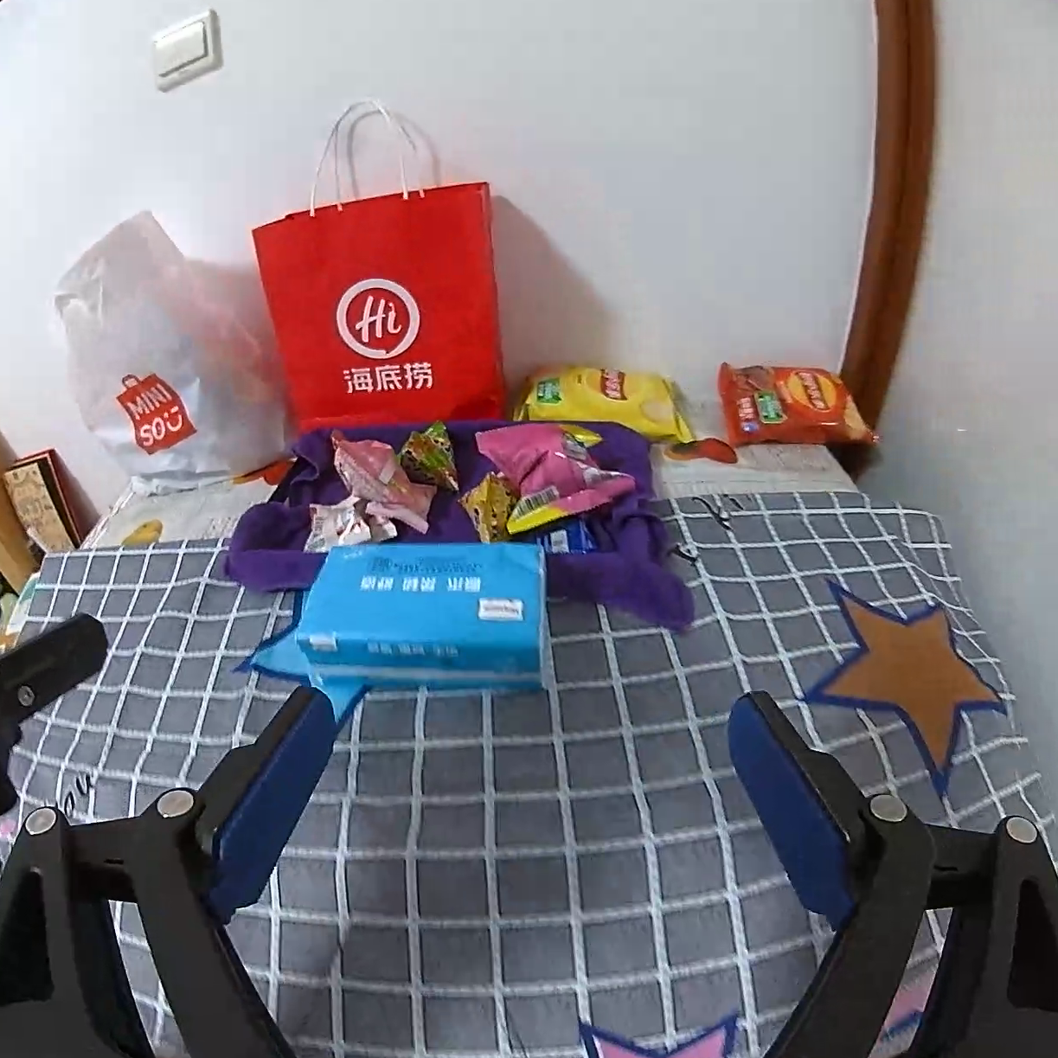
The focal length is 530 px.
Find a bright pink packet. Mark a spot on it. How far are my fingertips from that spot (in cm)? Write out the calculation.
Where the fingertips would meet: at (536, 694), depth ~ 12.9 cm
Bright pink packet: at (543, 458), depth ~ 40.1 cm
Forward = object depth - fingertip depth = 40.1 - 12.9 = 27.2 cm
Right of the fingertips ~ 0.7 cm
Down from the fingertips ~ -10.4 cm
Total distance = sqrt(forward**2 + right**2 + down**2) = sqrt(27.2**2 + 0.7**2 + (-10.4)**2) = 29.1 cm
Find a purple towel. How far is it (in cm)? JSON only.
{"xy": [625, 574], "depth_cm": 37.5}
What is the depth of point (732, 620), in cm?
36.6
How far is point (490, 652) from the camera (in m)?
0.30
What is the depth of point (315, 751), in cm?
10.0
